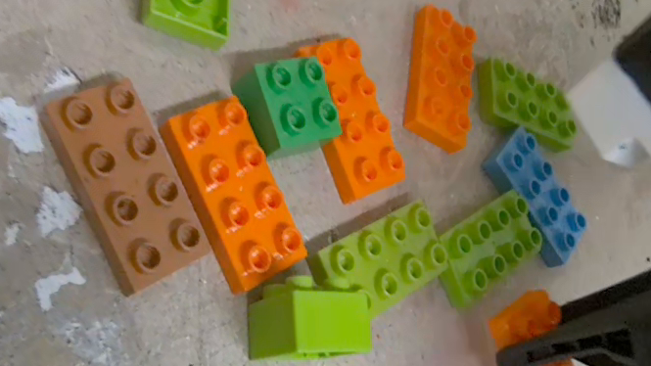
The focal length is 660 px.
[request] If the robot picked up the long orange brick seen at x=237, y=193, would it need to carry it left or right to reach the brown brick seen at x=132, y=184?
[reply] left
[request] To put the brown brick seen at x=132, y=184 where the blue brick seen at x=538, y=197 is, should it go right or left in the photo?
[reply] right
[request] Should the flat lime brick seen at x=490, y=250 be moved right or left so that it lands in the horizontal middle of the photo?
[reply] left
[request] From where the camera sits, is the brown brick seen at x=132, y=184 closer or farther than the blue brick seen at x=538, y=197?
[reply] closer
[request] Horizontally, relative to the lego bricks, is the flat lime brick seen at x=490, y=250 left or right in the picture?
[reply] right
